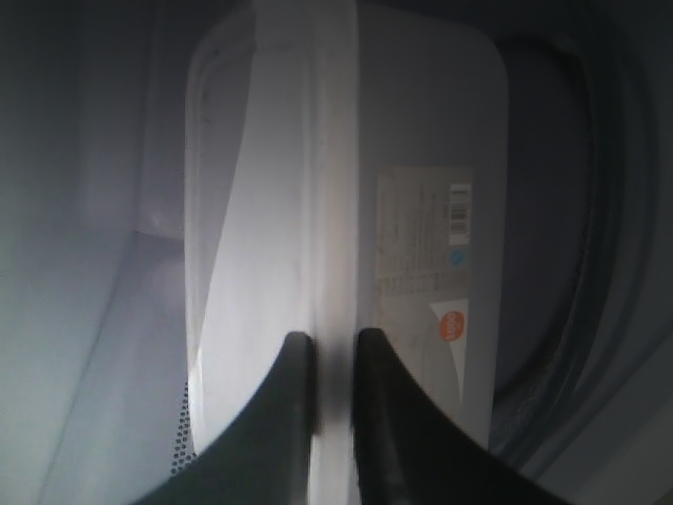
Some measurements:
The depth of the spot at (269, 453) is 7.1 cm.
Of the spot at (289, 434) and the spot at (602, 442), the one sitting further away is the spot at (602, 442).
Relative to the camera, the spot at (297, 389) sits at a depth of 8.8 cm.
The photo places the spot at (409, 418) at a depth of 7.9 cm.
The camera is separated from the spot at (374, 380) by 9.0 cm.
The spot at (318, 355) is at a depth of 10.3 cm.
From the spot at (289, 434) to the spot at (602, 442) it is 12.6 cm.
